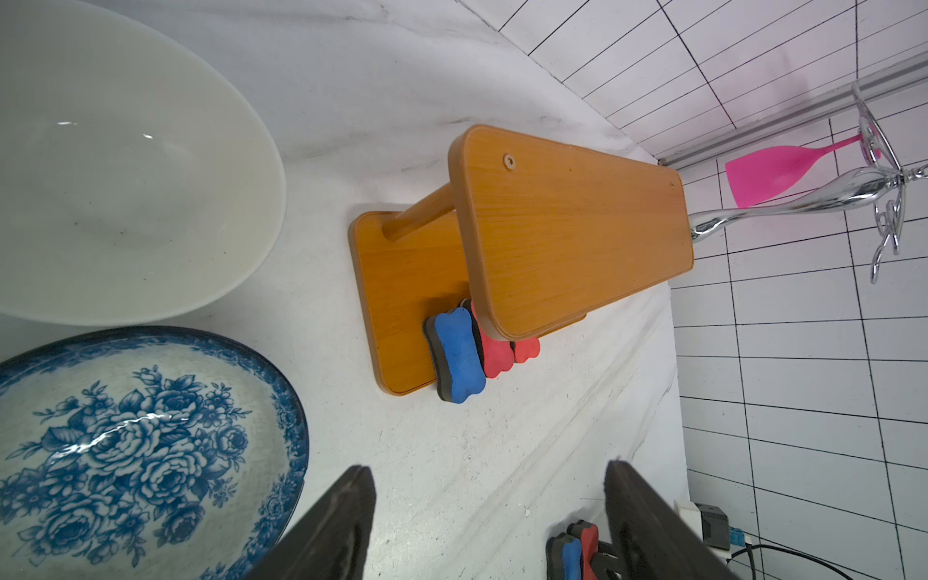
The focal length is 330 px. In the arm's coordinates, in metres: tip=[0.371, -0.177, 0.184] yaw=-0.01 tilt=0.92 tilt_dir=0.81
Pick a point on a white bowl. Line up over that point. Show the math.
White bowl: at (125, 175)
Spot straight below the gripper: (310, 402)
Error right in the picture ~ -0.098 m
Error up in the picture ~ 0.117 m
Picture right, in the arm's axes = (cos(yaw), sin(yaw)) = (cos(-0.01), sin(-0.01)) = (1.000, -0.010)
Picture up, in the arm's axes = (-sin(yaw), cos(yaw)) = (0.010, 1.000)
Move = error right * picture right + error up * picture up = -0.098 * (1.000, -0.010) + 0.117 * (0.010, 1.000) = (-0.097, 0.118) m
New position = tip + move = (0.371, -0.177) + (-0.097, 0.118) = (0.274, -0.059) m
Length of the move = sqrt((-0.097)**2 + 0.118**2) = 0.153 m
Lined up before moving (within 0.02 m)? 0.153 >= 0.02, so no
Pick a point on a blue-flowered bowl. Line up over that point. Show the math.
Blue-flowered bowl: at (140, 451)
Spot straight below the gripper: (310, 402)
Error right in the picture ~ -0.078 m
Error up in the picture ~ -0.012 m
Picture right, in the arm's axes = (cos(yaw), sin(yaw)) = (cos(-0.01), sin(-0.01)) = (1.000, -0.010)
Picture up, in the arm's axes = (-sin(yaw), cos(yaw)) = (0.010, 1.000)
Move = error right * picture right + error up * picture up = -0.078 * (1.000, -0.010) + (-0.012) * (0.010, 1.000) = (-0.078, -0.011) m
New position = tip + move = (0.371, -0.177) + (-0.078, -0.011) = (0.293, -0.188) m
Length of the move = sqrt((-0.078)**2 + (-0.011)**2) = 0.079 m
Lined up before moving (within 0.02 m)? 0.079 >= 0.02, so no
